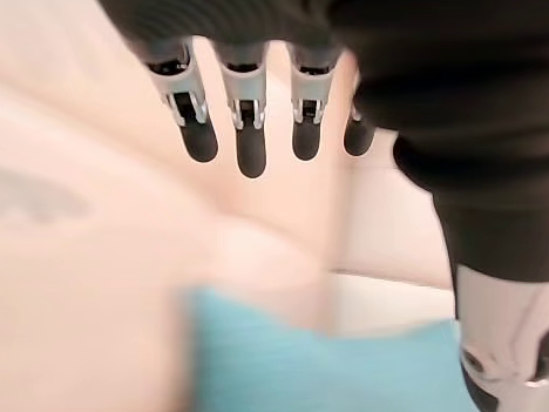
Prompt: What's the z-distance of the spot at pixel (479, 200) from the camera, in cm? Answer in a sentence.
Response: The spot at pixel (479, 200) appears at a camera distance of 6.2 centimeters.

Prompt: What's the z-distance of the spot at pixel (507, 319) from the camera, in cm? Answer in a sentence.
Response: The spot at pixel (507, 319) appears at a camera distance of 9.9 centimeters.

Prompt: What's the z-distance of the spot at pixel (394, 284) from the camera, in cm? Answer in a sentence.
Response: The spot at pixel (394, 284) appears at a camera distance of 56.1 centimeters.

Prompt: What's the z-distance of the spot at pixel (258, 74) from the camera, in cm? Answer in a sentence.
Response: The spot at pixel (258, 74) appears at a camera distance of 14.2 centimeters.

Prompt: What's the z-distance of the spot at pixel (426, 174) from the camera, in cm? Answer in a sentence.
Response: The spot at pixel (426, 174) appears at a camera distance of 6.7 centimeters.

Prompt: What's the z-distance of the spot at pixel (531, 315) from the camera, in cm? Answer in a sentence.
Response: The spot at pixel (531, 315) appears at a camera distance of 9.3 centimeters.

